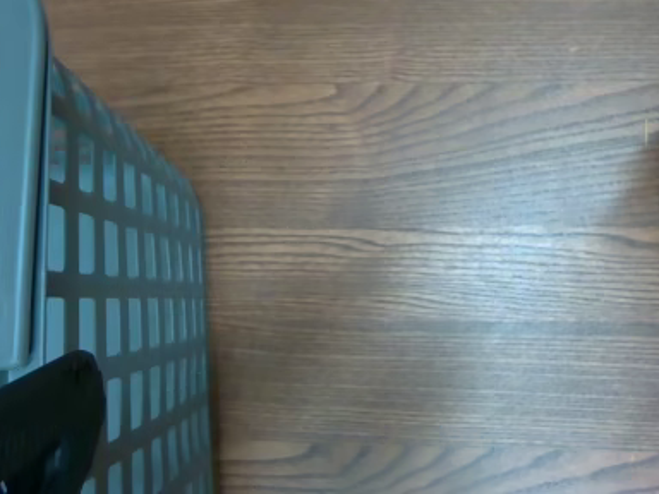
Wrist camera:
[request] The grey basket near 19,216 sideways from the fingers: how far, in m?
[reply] left: 0.112m
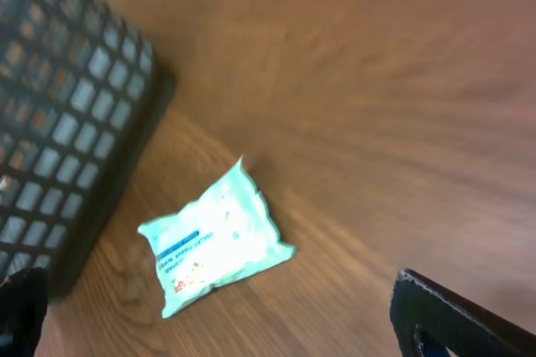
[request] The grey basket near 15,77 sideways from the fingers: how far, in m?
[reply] left: 0.169m
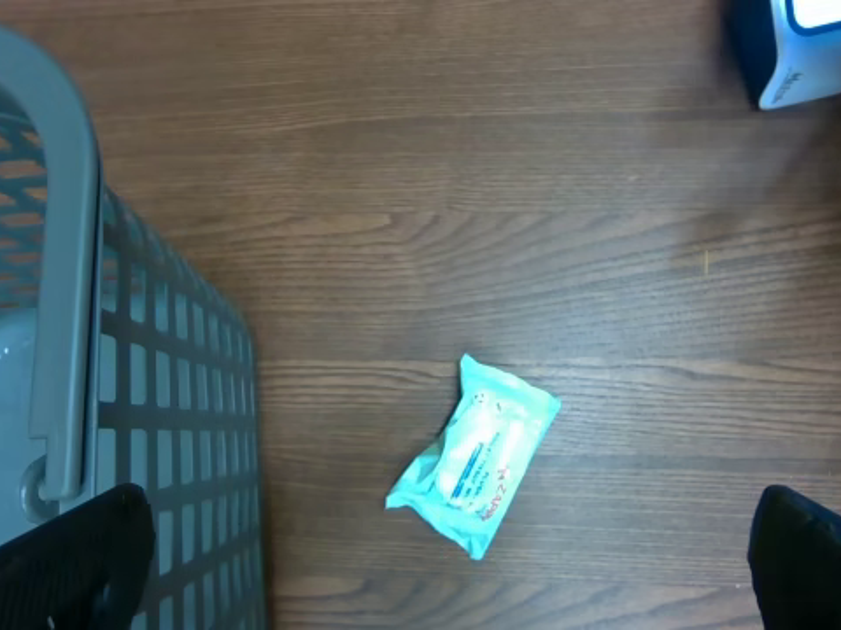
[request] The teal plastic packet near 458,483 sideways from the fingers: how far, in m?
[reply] right: 0.011m
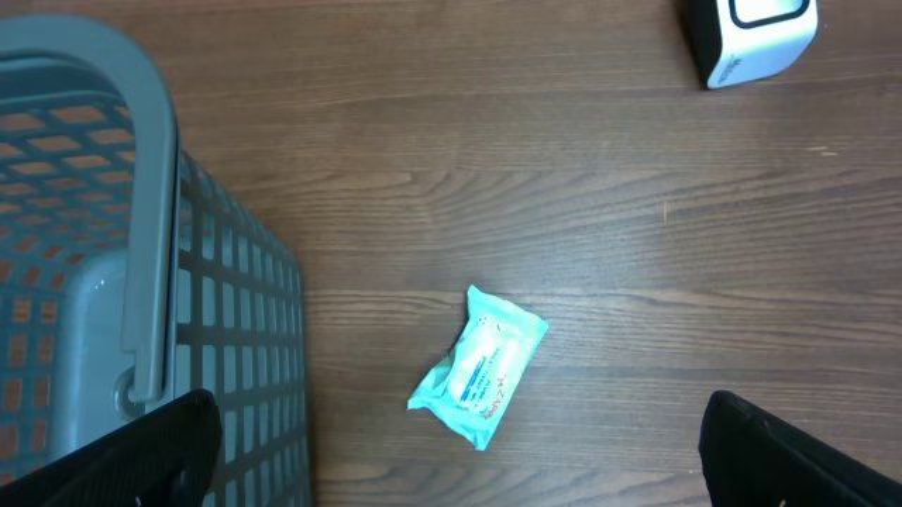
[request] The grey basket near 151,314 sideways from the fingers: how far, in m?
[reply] left: 0.111m
